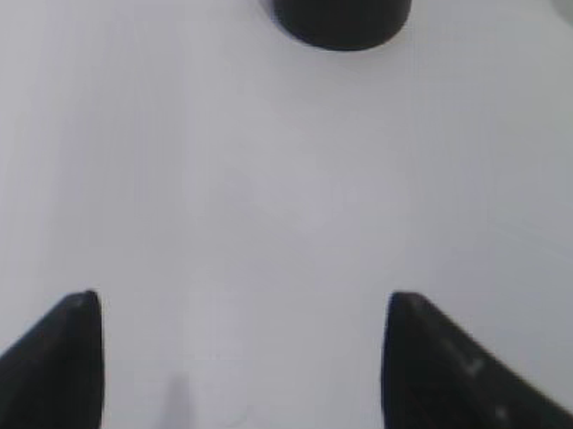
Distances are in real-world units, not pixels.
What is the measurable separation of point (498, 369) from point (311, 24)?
1.169 ft

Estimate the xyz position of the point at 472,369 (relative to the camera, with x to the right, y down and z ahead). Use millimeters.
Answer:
(24, 20, 95)

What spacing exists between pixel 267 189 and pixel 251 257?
0.043 m

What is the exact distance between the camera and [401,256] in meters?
0.346

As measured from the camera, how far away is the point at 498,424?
0.271ft

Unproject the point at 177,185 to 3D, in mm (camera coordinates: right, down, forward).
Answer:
(-57, -15, 360)

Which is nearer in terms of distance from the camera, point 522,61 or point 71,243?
point 71,243

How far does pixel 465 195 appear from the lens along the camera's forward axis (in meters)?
0.373

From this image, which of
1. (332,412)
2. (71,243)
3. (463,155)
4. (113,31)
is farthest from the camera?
(113,31)

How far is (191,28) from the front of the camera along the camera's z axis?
17.26 inches

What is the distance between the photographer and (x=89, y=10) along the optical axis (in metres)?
0.443

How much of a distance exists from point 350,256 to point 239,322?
0.065 meters

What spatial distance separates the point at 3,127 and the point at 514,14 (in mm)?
336

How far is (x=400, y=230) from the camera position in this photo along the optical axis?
0.355m

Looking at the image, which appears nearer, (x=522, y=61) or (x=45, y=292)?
(x=45, y=292)

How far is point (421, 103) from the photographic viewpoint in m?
0.412

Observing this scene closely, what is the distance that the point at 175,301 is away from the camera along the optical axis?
12.59 inches

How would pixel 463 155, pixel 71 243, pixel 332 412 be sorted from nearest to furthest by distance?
pixel 332 412 < pixel 71 243 < pixel 463 155

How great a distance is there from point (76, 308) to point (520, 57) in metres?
0.399

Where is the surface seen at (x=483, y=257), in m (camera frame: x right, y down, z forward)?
(0.094, 0.020, 0.350)

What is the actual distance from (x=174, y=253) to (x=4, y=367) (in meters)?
0.246

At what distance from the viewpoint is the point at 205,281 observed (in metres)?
0.327

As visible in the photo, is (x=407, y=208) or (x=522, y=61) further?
(x=522, y=61)
